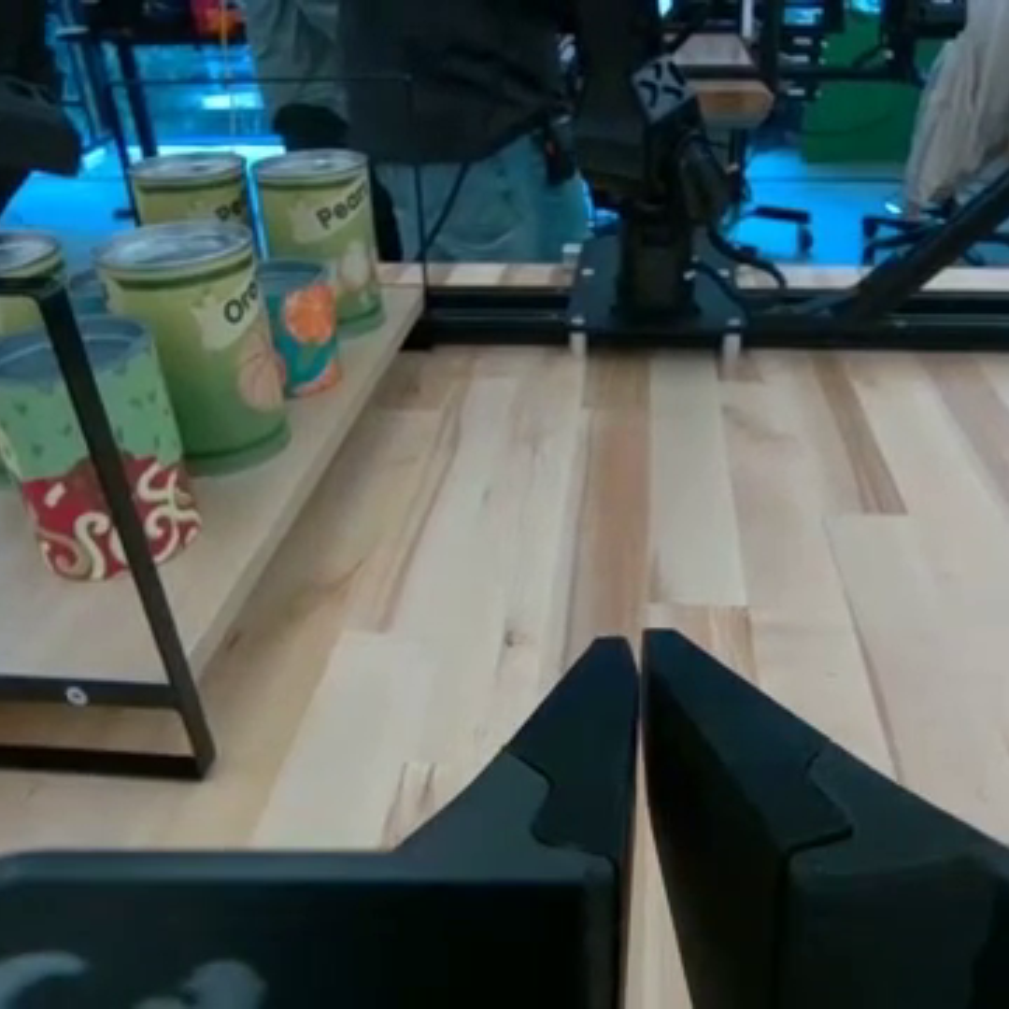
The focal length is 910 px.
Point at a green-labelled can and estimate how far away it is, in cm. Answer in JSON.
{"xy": [186, 183], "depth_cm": 47.9}
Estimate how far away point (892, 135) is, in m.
3.432
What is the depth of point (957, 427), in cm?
54.4
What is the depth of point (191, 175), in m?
0.483
